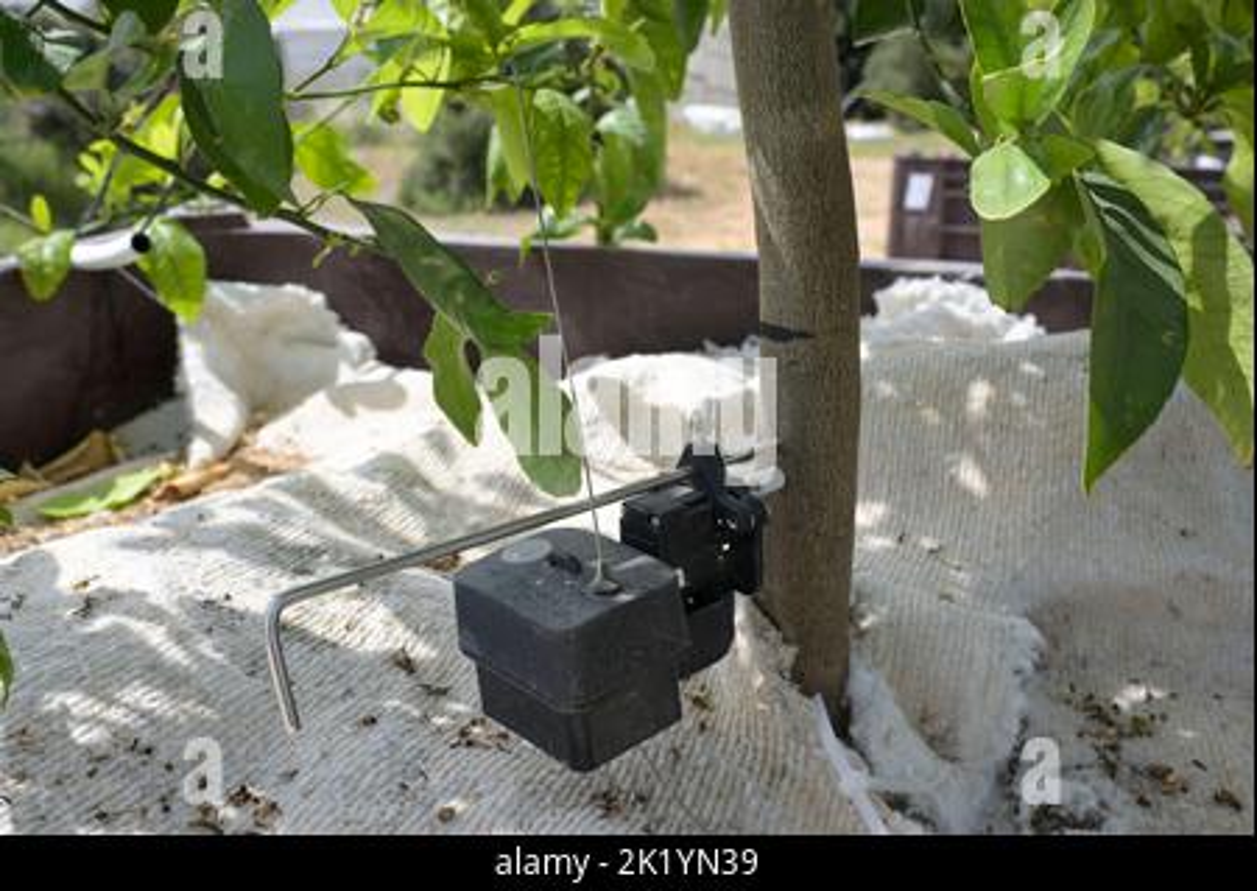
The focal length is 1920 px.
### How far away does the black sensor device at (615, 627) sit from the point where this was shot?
0.671 m

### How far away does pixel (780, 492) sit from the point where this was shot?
0.826 m

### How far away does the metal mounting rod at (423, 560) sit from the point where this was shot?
0.690 m

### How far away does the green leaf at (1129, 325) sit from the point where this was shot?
0.594 m

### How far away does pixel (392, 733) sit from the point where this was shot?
0.786 m

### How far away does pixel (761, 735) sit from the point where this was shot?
0.825 m

